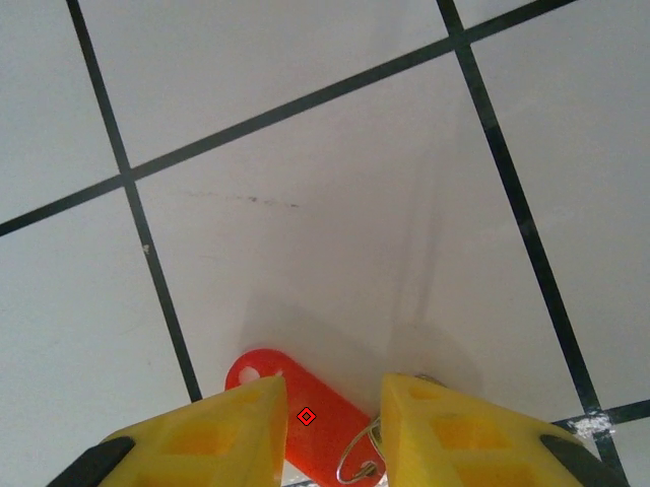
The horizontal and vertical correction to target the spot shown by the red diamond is 0.7 cm left and 1.6 cm down.
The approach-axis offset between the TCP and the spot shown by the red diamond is 0.8 cm.
